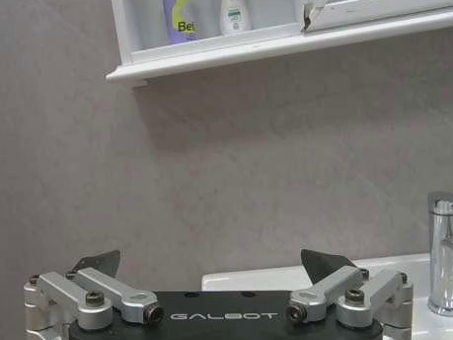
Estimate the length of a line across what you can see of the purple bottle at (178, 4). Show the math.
Actual span ≈ 4.0 cm
Edges: (164, 7), (189, 3)
Span in pixels = √((189 - 164)² + (7 - 3)²) = 25 px
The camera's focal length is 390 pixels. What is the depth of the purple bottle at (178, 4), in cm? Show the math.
Distance = focal length × actual span / span in pixels = 390 × 4.0 / 25 = 62.4 cm
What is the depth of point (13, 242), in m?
0.78
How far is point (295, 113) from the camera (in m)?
0.67
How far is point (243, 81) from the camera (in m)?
0.67
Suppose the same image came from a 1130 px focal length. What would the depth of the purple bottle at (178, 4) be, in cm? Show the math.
Distance = focal length × actual span / span in pixels = 1130 × 4.0 / 25 = 180.8 cm
